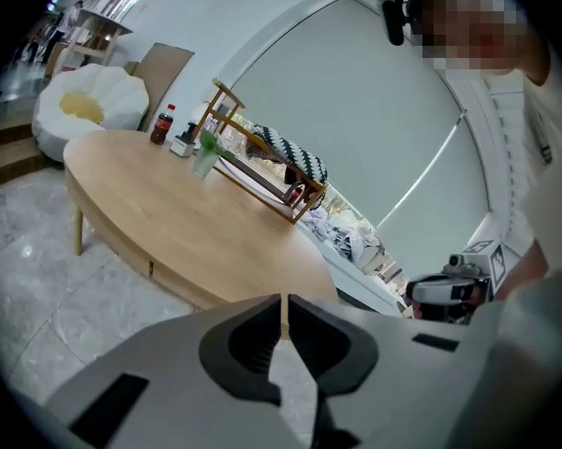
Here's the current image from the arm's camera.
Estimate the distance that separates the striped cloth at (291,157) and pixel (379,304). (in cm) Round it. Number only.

186

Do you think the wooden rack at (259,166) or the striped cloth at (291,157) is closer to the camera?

striped cloth

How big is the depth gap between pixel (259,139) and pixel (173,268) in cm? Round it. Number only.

37

